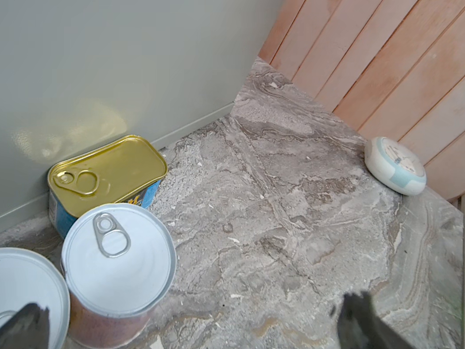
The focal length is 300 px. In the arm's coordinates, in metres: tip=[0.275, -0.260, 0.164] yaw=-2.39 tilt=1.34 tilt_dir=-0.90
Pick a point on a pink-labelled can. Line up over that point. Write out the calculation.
Pink-labelled can: pixel (118, 262)
Going straight down, the gripper lands: below the image
Offset right in the image ≈ -0.018 m
Offset up in the image ≈ 0.064 m
Image right, in the arm's axes = (cos(yaw), sin(yaw)) = (cos(-2.39), sin(-2.39)) = (-0.731, -0.683)
Image up, in the arm's axes = (-sin(yaw), cos(yaw)) = (0.683, -0.731)
Move = offset right · image right + offset up · image up = -0.018 · (-0.731, -0.683) + 0.064 · (0.683, -0.731) = (0.057, -0.034) m
Goal = tip + move = (0.275, -0.260) + (0.057, -0.034) = (0.332, -0.294) m
Distance to move = √(0.057² + (-0.034)²) = 0.066 m
Lined up before the move (within 0.02 m)? 0.066 ≥ 0.02, so no
